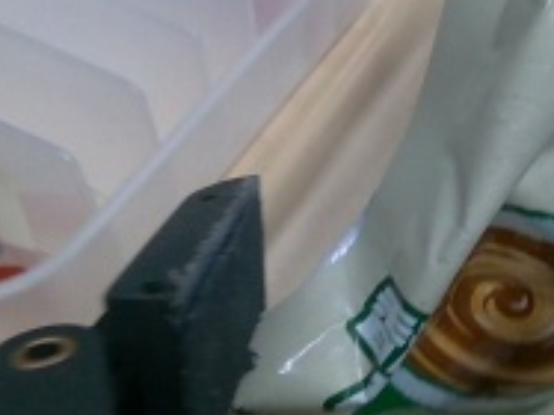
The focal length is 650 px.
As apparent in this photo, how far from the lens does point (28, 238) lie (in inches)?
6.89

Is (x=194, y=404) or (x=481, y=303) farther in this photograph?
(x=481, y=303)

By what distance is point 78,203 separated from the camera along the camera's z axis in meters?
0.17

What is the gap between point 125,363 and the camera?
0.08m

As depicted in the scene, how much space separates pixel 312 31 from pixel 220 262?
0.17 metres

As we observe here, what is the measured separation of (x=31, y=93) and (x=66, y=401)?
0.15 m

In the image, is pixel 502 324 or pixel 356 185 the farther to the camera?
pixel 356 185

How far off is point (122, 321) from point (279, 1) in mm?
171

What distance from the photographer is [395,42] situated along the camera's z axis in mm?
279

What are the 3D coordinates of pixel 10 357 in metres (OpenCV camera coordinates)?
(-0.027, 0.015, 0.073)

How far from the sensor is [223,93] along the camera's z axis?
193 millimetres

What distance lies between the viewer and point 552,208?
12.2 cm

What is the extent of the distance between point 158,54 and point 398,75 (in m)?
0.11

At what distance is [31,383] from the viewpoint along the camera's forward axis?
0.07 meters

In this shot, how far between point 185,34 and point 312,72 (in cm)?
8.9

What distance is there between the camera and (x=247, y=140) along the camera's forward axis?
236 millimetres

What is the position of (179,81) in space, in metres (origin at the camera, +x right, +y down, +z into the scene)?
(-0.029, -0.038, 0.203)

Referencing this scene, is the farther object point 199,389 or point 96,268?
point 96,268

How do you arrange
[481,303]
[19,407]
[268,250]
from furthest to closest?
[268,250] → [481,303] → [19,407]

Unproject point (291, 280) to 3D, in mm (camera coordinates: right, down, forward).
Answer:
(6, 23, 210)

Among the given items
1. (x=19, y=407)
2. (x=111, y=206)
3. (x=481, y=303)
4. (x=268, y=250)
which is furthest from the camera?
(x=268, y=250)

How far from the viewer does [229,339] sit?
0.09 metres

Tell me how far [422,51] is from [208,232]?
21.3cm
